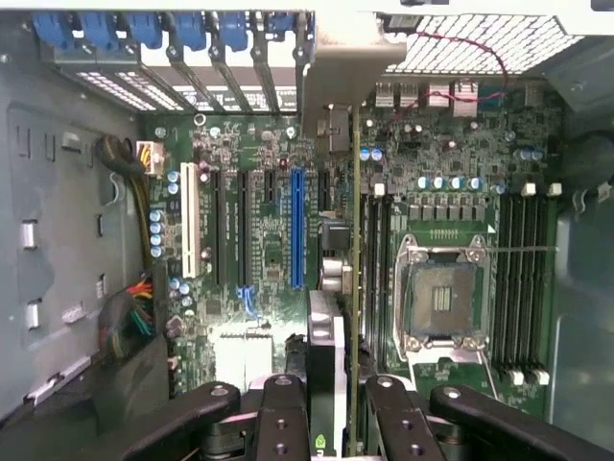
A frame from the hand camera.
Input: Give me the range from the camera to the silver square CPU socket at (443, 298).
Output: 11.9 in.
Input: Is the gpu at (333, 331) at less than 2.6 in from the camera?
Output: No.
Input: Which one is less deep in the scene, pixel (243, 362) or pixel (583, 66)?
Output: Pixel (583, 66).
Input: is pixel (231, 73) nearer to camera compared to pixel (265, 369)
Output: Yes.
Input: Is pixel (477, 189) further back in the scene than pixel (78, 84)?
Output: Yes.
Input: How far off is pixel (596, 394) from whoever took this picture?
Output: 10.2 in.
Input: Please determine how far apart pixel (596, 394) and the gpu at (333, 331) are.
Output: 9.8 in.
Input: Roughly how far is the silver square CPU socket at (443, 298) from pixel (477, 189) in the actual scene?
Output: 3.5 in.
